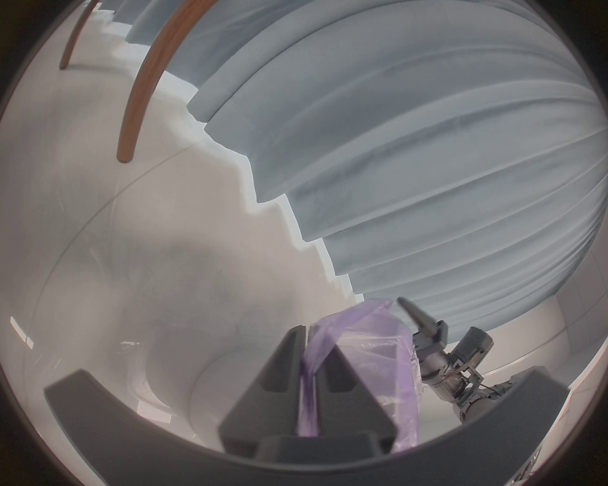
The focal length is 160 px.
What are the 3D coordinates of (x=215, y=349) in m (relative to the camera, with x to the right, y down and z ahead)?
(-0.130, 0.156, 0.199)

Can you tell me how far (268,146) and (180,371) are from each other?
1.467 ft

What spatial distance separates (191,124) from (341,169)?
0.375 metres

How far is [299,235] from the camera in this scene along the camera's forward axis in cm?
49.3

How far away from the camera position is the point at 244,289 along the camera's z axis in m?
0.286

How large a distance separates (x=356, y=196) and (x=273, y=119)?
0.257 meters

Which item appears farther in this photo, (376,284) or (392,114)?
(376,284)

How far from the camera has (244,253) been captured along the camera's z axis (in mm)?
316

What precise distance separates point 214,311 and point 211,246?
108 mm

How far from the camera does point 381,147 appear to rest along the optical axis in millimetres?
332

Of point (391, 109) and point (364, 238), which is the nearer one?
point (391, 109)

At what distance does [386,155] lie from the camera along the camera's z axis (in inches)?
13.16

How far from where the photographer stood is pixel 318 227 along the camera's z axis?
0.446 metres

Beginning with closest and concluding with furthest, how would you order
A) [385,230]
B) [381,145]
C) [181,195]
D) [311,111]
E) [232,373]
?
[232,373] → [181,195] → [311,111] → [381,145] → [385,230]

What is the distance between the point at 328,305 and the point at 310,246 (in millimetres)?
209

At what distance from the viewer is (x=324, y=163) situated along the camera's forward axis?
0.288 meters

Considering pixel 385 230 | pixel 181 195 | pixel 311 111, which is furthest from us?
pixel 385 230

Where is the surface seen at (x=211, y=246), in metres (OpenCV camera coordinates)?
(-0.157, 0.005, 0.257)

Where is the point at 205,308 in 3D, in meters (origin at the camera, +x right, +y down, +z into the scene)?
(-0.146, 0.097, 0.213)

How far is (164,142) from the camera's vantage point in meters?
0.214

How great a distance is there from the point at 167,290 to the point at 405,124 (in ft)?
1.470

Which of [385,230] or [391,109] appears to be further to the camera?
[385,230]

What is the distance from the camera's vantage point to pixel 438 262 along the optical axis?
0.506m
